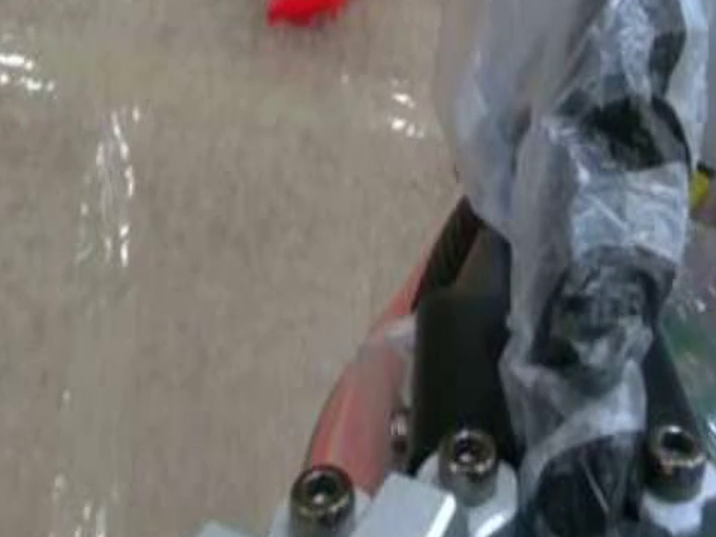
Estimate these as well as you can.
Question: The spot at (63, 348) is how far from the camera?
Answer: About 49.1 centimeters.

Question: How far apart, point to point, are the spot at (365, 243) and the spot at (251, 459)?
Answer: They're about 14.9 centimeters apart.

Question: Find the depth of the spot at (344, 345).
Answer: It's about 53.0 centimeters away.

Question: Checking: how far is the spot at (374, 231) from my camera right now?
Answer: Looks like 56.7 centimeters.

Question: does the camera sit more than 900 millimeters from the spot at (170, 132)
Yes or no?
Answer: No.

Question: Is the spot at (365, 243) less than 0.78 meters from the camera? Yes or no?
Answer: Yes.

